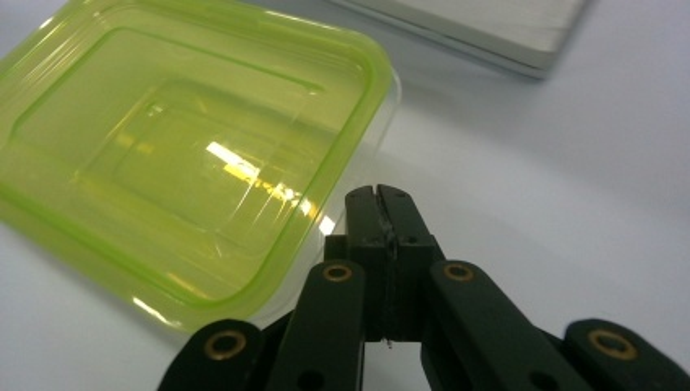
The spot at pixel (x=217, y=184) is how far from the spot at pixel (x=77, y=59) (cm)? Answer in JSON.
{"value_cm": 13.9}
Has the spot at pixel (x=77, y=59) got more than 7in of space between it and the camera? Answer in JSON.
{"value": true}
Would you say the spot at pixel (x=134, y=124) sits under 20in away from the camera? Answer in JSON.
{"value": true}
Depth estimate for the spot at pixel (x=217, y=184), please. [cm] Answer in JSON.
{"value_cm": 16.8}
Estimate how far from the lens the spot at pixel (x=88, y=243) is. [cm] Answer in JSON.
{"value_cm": 16.0}
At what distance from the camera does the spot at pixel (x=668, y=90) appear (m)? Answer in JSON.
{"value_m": 0.162}
